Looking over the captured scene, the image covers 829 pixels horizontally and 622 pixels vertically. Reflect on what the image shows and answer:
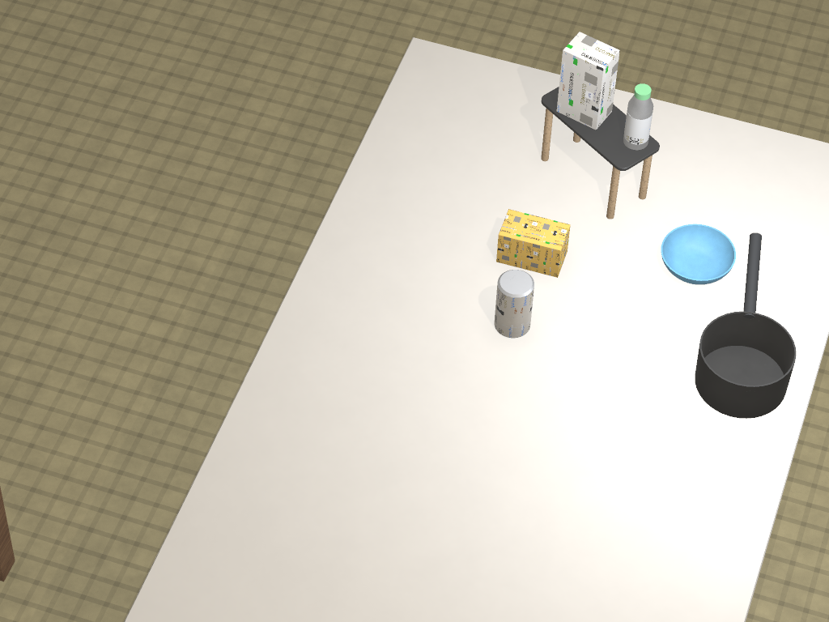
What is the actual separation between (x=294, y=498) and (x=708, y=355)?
2.641ft

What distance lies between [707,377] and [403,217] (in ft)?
2.26

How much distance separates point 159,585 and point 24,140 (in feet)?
5.98

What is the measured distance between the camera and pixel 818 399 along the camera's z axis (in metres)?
4.92

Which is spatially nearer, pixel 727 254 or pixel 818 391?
pixel 727 254

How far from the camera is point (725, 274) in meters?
4.22

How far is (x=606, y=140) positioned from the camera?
4270mm

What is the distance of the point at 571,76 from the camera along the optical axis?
13.860 ft

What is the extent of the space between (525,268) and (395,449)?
0.48m

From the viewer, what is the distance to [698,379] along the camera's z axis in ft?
13.37

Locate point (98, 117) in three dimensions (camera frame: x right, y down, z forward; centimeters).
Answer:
(-74.4, -45.5, 539.6)

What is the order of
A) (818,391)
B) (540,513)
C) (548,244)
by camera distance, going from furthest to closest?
1. (818,391)
2. (548,244)
3. (540,513)

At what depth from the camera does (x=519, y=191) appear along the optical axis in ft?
14.40

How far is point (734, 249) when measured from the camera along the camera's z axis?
425.4 centimetres

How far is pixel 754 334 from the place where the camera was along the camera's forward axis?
4.13 m

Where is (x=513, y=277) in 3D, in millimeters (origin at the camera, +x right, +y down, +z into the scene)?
(177, -60, 4093)

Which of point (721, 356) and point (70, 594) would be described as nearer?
point (721, 356)
